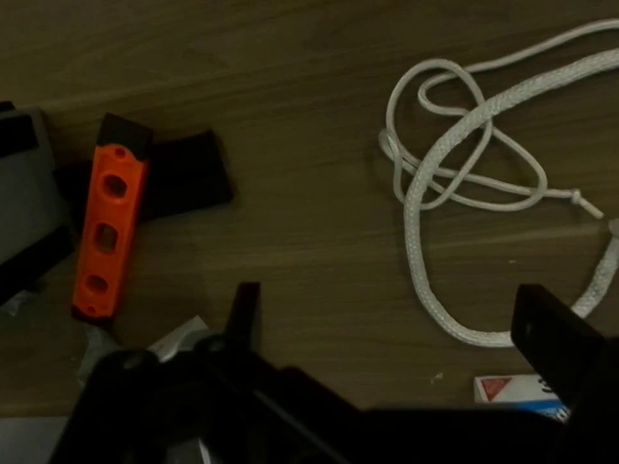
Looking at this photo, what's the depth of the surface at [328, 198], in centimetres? 42.1 centimetres
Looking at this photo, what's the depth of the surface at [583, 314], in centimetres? 42.9 centimetres
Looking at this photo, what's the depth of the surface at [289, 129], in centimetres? 40.2 centimetres
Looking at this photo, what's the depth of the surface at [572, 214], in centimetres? 40.3 centimetres
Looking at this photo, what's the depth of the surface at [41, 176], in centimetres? 42.3 centimetres
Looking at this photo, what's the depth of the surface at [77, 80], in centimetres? 40.6 centimetres
